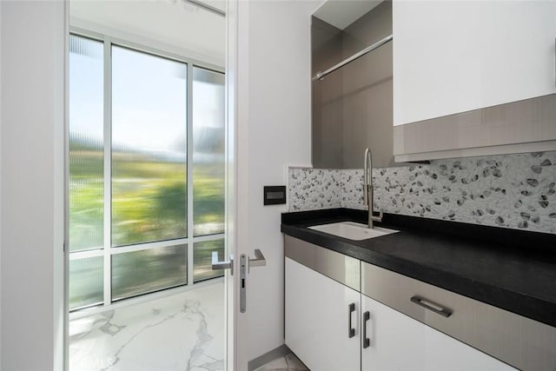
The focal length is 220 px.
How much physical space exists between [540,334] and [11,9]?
1.82 metres

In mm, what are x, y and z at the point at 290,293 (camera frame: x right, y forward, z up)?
(85, 1453, -727)

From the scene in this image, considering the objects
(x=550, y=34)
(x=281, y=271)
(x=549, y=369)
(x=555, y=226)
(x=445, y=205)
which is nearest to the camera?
(x=549, y=369)

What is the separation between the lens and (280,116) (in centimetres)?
154

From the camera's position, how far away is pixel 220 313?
6.70 feet

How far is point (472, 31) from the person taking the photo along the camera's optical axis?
0.84 metres

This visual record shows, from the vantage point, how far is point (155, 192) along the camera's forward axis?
2281mm

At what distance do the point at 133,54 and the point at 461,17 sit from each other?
2.65 metres

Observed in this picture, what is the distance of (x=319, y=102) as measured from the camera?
178 cm

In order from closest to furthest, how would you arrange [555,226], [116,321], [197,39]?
[555,226] → [116,321] → [197,39]

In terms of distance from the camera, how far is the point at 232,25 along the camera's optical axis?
2.12 ft

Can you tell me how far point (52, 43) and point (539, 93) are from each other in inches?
65.2

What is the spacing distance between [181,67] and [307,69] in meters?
1.57

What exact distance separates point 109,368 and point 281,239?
4.57 ft

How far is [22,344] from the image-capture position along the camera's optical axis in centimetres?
72

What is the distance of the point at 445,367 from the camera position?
72 cm

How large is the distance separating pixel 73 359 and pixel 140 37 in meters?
2.76

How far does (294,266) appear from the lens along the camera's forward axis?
55.7 inches

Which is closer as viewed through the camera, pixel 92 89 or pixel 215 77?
pixel 92 89

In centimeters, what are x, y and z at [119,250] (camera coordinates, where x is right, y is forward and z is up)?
(-157, 213, -64)

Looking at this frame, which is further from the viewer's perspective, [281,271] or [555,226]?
[281,271]

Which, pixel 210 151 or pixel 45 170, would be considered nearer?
pixel 45 170

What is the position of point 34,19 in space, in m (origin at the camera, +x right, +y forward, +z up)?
(-0.83, 0.73, 0.56)
